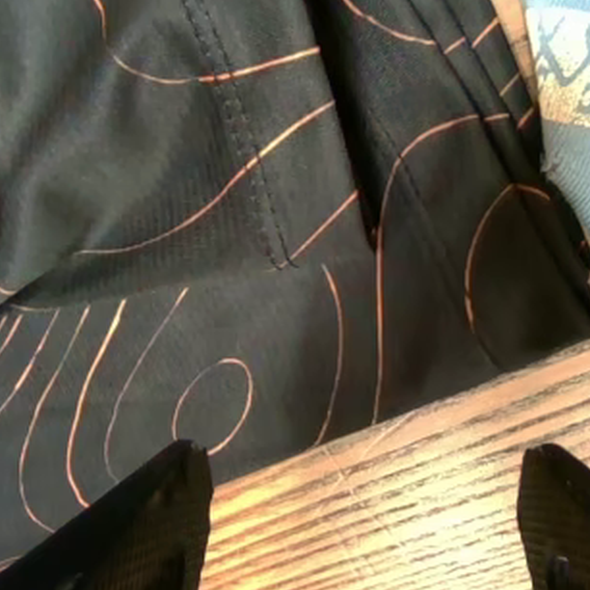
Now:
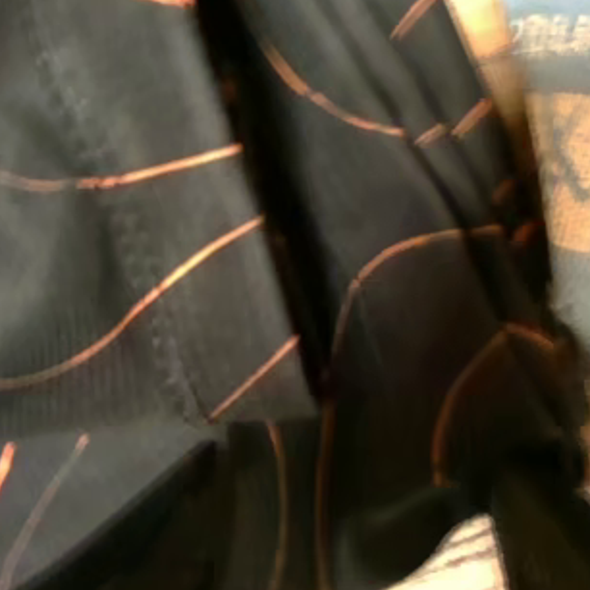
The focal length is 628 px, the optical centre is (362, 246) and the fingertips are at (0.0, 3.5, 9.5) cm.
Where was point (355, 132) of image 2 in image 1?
[399, 43]
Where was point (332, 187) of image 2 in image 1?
[380, 86]
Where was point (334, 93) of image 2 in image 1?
[384, 14]
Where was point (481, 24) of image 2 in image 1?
out of view
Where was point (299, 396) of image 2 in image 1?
[359, 239]
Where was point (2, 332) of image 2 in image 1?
[135, 197]
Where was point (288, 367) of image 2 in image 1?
[350, 216]
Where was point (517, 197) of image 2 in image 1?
[521, 92]
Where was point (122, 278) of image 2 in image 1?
[229, 150]
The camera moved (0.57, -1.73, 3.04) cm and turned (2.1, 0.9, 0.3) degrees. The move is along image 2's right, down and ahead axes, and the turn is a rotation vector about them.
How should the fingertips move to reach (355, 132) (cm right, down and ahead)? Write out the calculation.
Same point in image 1: (399, 43)
Lens distortion: small
With the camera's turn undone = (399, 43) rotated by (-2.1, -0.9, -0.3) degrees = (388, 68)
Shift in y = 68 - 132 = -64 px
Pixels from centre = 68 - 246 = -178 px
Depth = (focal length × move down - pixels from centre × move ahead) / shift = (628 × (-1.73) - (-178) × 3.04) / (-64) = (-1086.44 - (-541.12)) / (-64) = -545.32 / (-64) = 8.5 cm
Right of the camera = (x - centre x) × depth / focal length = (355 - 362) × 8.5 / 628 = -0.1 cm
Down from the camera = (y - centre y) × depth / focal length = (132 - 246) × 8.5 / 628 = -1.5 cm
Offset = (right, down, depth) - fingertips = (-0.1, -1.5, 8.5) - (0.0, 3.5, 9.5) = (-0.1, -5.0, -1.0) cm
Between the fingers? no
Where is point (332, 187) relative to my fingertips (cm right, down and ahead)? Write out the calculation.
Same point in image 1: (380, 86)
Lens distortion: small
With the camera's turn undone = (380, 86) rotated by (-2.1, -0.9, -0.3) degrees = (369, 110)
Shift in y = 110 - 187 = -77 px
Pixels from centre = 110 - 246 = -136 px
Depth = (focal length × move down - pixels from centre × move ahead) / shift = (628 × (-1.73) - (-136) × 3.04) / (-77) = (-1086.44 - (-413.44)) / (-77) = -673 / (-77) = 8.7 cm
Right of the camera = (x - centre x) × depth / focal length = (332 - 362) × 8.7 / 628 = -0.4 cm
Down from the camera = (y - centre y) × depth / focal length = (187 - 246) × 8.7 / 628 = -0.8 cm
Offset = (right, down, depth) - fingertips = (-0.4, -0.8, 8.7) - (0.0, 3.5, 9.5) = (-0.4, -4.3, -0.8) cm
Between the fingers? no
